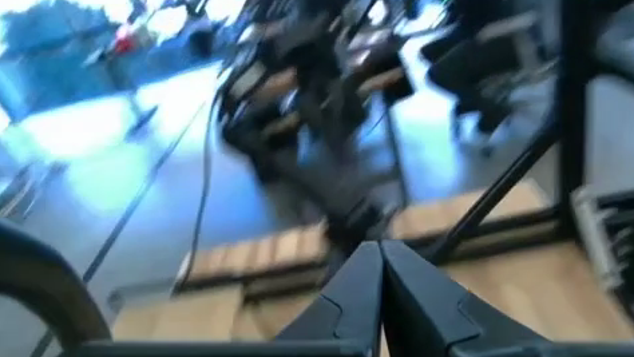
Tell me how far into the scene the spot at (x=187, y=195) sits, measured from the camera. around 301cm
how far away is the spot at (x=480, y=227) from the camera in this shot around 78cm
Find the depth of the spot at (x=609, y=118). around 241cm
What's the camera depth reading for the spot at (x=306, y=99)? around 48cm
Hey, which is nearer the camera, the spot at (x=466, y=24) or the spot at (x=64, y=127)? the spot at (x=466, y=24)
How far would I have to move to get from the spot at (x=609, y=118) to the spot at (x=64, y=127) in a straight line? around 478cm
How far away does the spot at (x=401, y=115) sit from the point where this was shot? around 312cm
Distance of the spot at (x=401, y=115) relative to the spot at (x=187, y=195)? around 160cm
